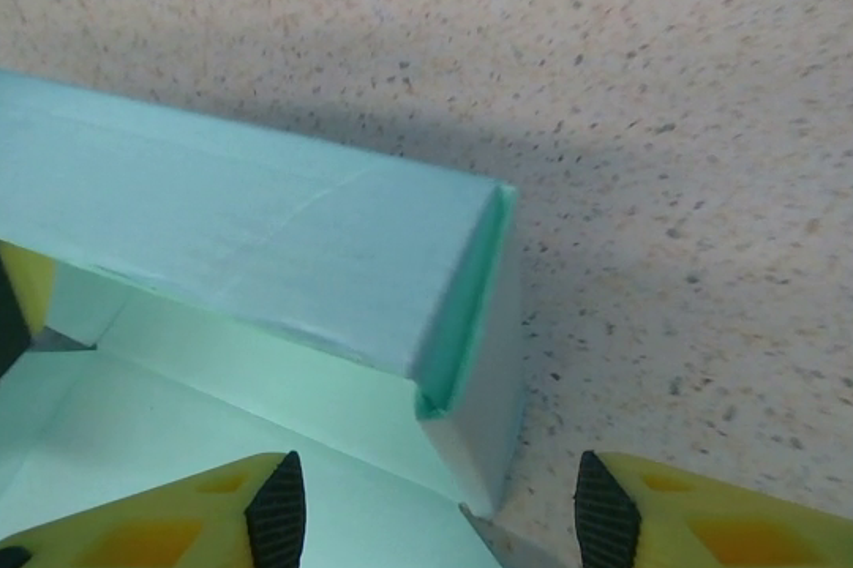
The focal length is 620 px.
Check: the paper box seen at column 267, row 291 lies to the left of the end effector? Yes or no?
Yes.
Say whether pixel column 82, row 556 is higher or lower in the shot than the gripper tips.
Lower.
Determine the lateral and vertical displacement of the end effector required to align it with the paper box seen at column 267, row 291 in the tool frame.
Left: 0.027m and up: 0.024m.
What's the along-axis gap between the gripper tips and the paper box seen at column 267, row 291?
About 0.016m.
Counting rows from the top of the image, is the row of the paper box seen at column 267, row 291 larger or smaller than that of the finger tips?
Smaller.
